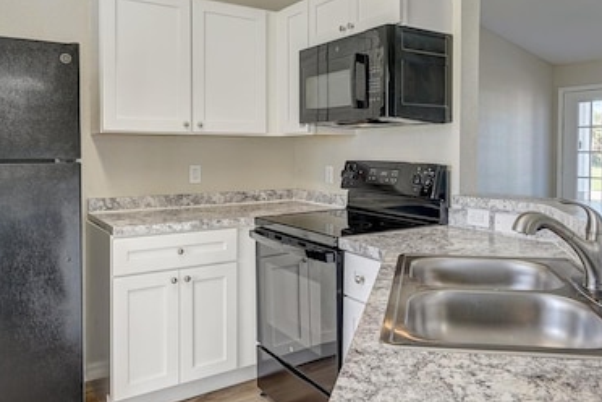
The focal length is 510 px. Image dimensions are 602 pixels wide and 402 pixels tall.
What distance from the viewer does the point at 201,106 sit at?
279 centimetres

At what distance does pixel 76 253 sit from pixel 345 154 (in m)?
1.53

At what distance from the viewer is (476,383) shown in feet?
2.61

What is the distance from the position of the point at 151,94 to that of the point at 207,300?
1069 millimetres

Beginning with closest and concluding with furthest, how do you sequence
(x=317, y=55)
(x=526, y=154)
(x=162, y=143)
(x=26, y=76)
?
(x=26, y=76) < (x=317, y=55) < (x=162, y=143) < (x=526, y=154)

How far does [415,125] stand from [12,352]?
1.93 meters

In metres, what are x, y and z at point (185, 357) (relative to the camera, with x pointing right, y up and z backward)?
(-0.53, -0.73, -2.55)

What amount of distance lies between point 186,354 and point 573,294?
1862 mm

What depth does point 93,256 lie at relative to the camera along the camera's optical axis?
9.22 ft

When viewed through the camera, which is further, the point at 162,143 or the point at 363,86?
the point at 162,143

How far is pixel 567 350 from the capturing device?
895 millimetres

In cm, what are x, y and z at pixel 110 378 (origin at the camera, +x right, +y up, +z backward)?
(-83, -78, -245)

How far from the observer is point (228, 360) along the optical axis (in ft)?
8.73

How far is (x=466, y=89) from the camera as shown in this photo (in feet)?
7.31

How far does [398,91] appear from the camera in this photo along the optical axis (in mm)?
2076

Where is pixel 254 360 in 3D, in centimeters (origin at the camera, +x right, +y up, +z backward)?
(-22, -81, -273)

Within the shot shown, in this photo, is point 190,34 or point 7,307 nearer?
point 7,307

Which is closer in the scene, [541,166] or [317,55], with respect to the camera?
[317,55]

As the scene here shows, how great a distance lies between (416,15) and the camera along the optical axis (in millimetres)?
2100

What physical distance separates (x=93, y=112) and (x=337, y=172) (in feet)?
4.59

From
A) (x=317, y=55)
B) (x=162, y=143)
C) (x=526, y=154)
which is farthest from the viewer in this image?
(x=526, y=154)

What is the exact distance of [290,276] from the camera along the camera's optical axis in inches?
93.5

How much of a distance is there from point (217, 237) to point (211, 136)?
86 centimetres
